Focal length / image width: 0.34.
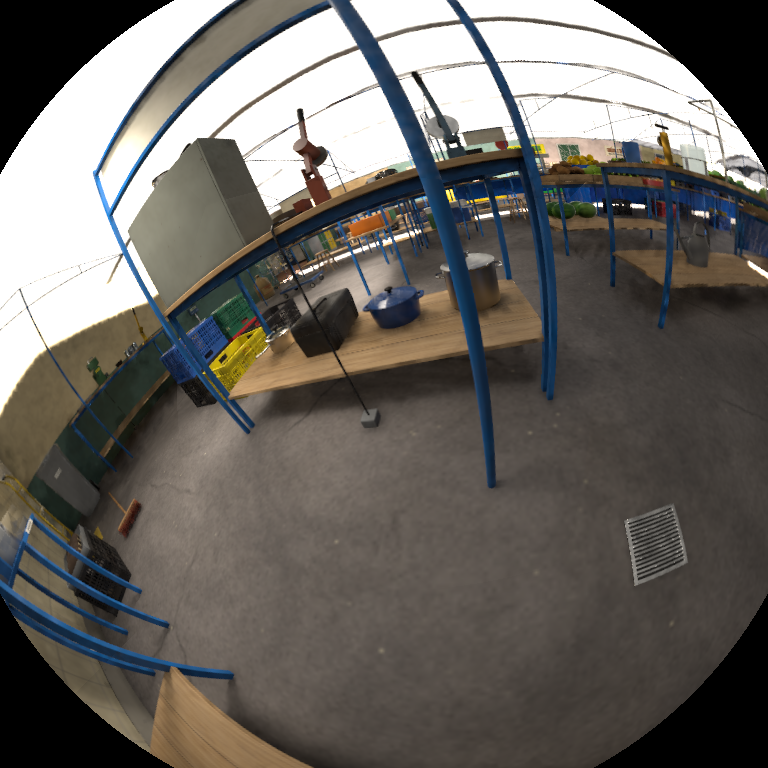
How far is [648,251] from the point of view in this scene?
981mm

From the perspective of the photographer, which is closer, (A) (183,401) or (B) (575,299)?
(B) (575,299)

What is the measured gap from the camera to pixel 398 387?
1.277m

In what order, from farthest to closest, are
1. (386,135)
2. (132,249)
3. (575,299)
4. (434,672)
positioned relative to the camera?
(386,135), (132,249), (575,299), (434,672)

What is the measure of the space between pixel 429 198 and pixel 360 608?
93.6 cm

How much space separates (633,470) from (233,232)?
1530 millimetres

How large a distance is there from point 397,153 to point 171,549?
710.7 cm

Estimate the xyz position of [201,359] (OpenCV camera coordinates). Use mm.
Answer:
(-977, -131, 1175)

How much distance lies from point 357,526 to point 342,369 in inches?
22.19

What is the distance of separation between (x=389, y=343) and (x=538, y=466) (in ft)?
2.436

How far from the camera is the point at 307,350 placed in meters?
1.245

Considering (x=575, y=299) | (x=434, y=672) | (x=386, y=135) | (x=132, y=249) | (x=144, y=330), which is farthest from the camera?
(x=386, y=135)

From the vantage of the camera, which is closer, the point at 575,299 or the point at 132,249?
the point at 575,299

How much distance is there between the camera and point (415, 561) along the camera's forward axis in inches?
24.91

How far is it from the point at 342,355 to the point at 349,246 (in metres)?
1.617

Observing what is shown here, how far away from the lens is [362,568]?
66.1 cm

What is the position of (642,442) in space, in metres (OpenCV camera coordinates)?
(0.872, 0.197, 0.568)

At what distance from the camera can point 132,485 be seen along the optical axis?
4.974ft

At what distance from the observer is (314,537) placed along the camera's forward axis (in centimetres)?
79.3

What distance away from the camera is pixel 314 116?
1.441 metres

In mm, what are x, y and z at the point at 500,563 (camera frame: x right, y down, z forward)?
(310, 478, 541)

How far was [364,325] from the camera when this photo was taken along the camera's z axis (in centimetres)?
133.9

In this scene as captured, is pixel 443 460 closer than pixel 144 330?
Yes
